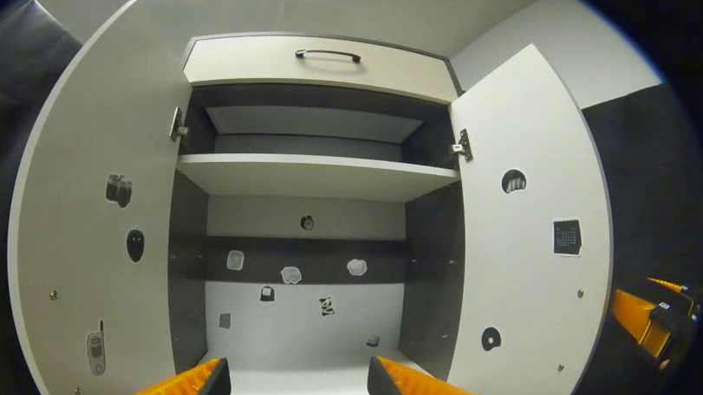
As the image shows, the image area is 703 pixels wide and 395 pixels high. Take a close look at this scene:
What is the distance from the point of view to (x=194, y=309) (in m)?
0.438

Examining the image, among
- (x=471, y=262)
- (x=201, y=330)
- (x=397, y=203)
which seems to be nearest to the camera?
(x=471, y=262)

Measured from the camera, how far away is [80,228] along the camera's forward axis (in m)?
0.132

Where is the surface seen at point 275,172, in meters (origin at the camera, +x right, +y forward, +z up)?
(-0.129, 0.463, 0.051)

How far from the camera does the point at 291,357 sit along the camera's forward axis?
53.5 cm

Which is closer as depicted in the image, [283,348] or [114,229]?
[114,229]

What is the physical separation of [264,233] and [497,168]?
19.43 inches

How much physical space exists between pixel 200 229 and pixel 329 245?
294 millimetres

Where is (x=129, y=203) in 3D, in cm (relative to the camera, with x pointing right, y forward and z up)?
(-22.1, 21.5, 0.3)

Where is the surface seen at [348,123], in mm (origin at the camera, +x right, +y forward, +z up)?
(0, 627, 196)

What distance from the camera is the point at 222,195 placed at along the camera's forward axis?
59.6 cm

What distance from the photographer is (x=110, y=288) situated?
16.3cm

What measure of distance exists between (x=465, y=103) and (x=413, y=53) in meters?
0.191

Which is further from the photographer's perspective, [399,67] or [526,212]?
[399,67]

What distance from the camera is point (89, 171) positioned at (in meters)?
0.146

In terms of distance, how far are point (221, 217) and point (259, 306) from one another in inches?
9.86

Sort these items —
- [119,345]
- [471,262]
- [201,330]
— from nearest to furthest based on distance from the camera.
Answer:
[119,345] < [471,262] < [201,330]

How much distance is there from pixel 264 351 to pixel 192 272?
0.280 m

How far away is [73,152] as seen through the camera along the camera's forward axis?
0.122 metres

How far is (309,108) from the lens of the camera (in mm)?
549

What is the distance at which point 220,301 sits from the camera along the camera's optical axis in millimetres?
534

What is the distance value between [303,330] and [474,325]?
1.286 feet
